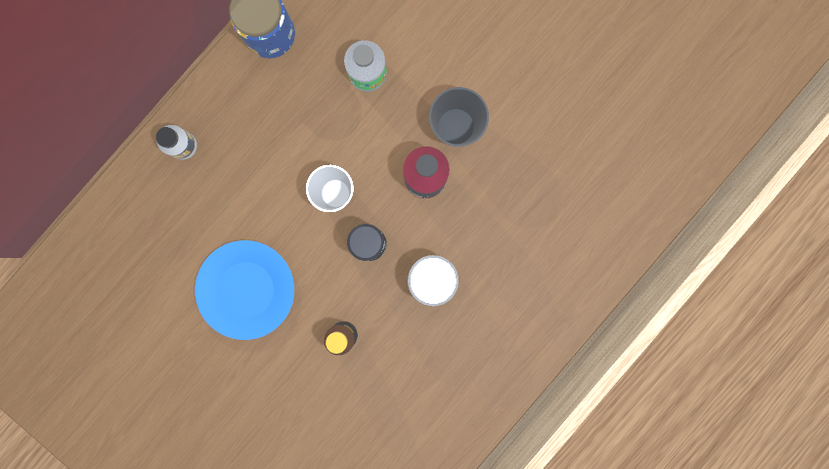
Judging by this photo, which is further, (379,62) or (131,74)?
(131,74)

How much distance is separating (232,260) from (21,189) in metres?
0.720

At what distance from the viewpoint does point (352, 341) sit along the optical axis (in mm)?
1328

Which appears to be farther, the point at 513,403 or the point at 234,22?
the point at 513,403

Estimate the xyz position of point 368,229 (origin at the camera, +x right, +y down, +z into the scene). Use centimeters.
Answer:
(-6.6, -0.8, 129.8)

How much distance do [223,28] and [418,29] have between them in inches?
35.51

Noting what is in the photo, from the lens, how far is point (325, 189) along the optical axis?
4.690 feet

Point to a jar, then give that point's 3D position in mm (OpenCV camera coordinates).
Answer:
[263, 25], at (-215, -297, 1297)

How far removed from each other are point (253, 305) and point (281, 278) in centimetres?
6.1

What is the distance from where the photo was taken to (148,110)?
2.173 metres

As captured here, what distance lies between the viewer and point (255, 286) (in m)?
1.425

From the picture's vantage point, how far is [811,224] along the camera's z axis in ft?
7.152

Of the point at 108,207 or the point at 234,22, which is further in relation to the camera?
the point at 108,207

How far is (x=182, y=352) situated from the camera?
1426 mm

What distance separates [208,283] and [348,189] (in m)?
0.263

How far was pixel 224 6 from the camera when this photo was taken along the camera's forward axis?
2097 mm

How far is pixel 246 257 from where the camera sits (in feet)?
4.666

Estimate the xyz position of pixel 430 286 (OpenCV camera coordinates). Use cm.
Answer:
(2.3, 7.6, 131.9)
